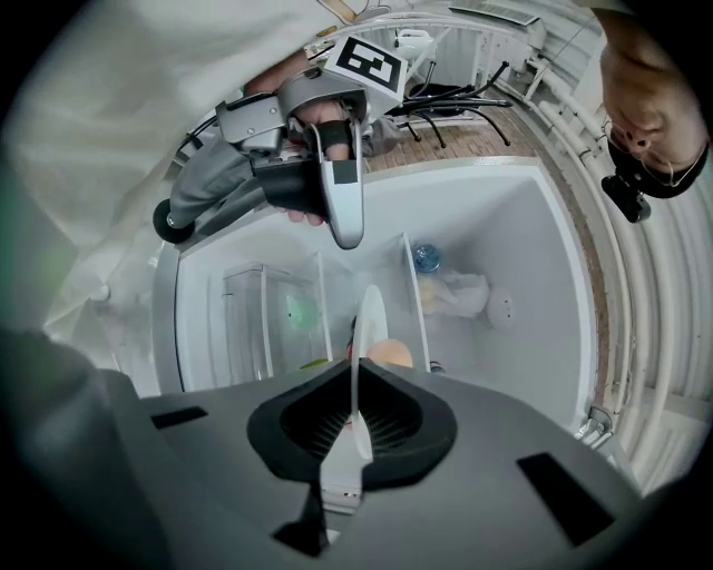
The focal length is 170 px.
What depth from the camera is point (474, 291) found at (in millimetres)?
360

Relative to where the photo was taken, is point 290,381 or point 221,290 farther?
point 221,290

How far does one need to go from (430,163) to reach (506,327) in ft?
1.254

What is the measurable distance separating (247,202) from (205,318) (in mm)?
349

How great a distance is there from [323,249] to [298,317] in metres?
0.245

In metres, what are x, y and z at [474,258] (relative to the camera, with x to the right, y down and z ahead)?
(0.340, -0.067, 0.430)

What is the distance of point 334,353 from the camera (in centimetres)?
60.8

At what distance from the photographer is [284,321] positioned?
500mm

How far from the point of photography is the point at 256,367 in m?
0.359

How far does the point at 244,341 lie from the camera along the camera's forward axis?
37.5 centimetres

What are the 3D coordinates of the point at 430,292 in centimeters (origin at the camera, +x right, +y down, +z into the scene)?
(19.4, 2.8, 42.3)

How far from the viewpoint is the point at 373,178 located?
0.726 ft

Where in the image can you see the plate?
[364,345]

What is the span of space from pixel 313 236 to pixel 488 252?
0.414 metres

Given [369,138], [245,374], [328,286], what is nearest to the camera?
[245,374]

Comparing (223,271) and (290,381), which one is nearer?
(290,381)

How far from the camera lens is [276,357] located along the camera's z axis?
0.425 m

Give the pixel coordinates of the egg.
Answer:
(389,353)

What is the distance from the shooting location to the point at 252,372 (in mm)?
362
